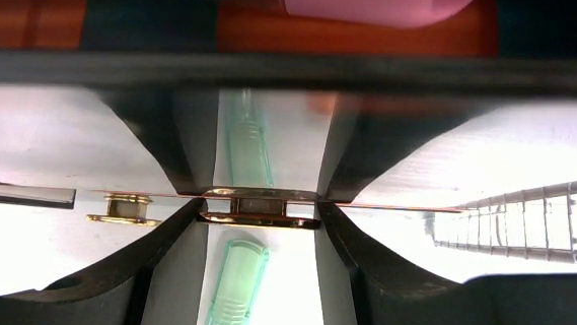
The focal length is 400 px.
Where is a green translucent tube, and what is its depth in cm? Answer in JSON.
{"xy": [245, 257], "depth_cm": 23.5}
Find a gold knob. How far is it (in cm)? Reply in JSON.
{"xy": [126, 208], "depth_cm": 21.1}
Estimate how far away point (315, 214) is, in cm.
14.0
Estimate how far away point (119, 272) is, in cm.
8.0
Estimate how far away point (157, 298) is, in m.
0.083
